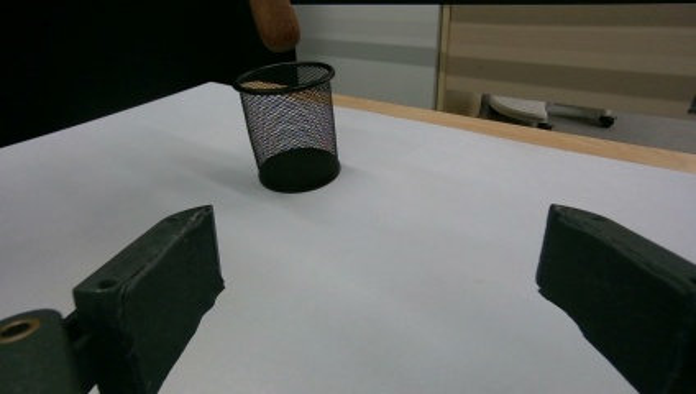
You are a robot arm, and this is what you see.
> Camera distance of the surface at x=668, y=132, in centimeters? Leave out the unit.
167.8
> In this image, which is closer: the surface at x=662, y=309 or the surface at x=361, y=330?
surface at x=662, y=309
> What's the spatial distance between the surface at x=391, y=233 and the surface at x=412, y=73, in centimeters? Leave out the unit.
136.5
